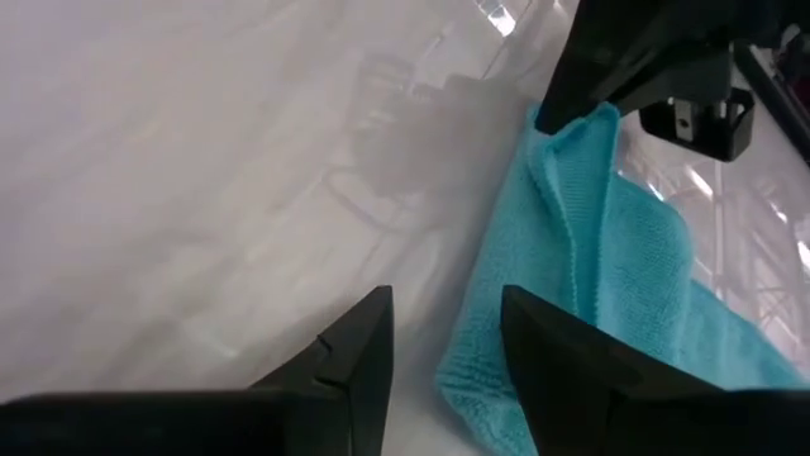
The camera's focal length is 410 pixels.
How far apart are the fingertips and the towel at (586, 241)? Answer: I'd put it at 9 cm.
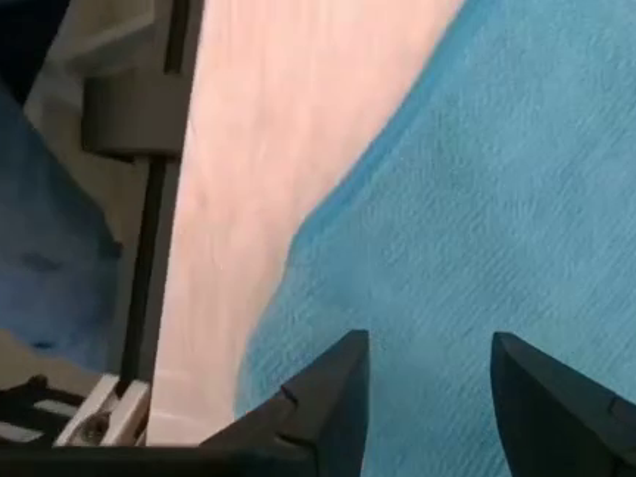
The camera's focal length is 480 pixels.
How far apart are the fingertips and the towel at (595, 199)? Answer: I'd put it at 6 cm.
